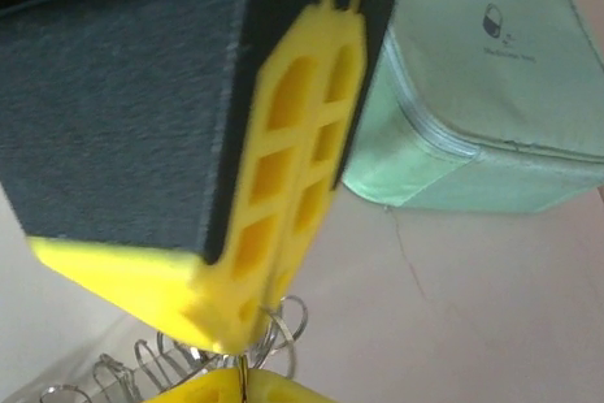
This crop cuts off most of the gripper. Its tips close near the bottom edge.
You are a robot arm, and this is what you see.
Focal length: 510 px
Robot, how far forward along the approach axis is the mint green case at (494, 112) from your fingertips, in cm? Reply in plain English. Projected onto the approach axis, the distance from the fingertips to the mint green case comes to 26.7 cm.
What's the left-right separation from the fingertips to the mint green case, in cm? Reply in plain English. The left/right displacement of the mint green case relative to the tool tip is 16.9 cm right.
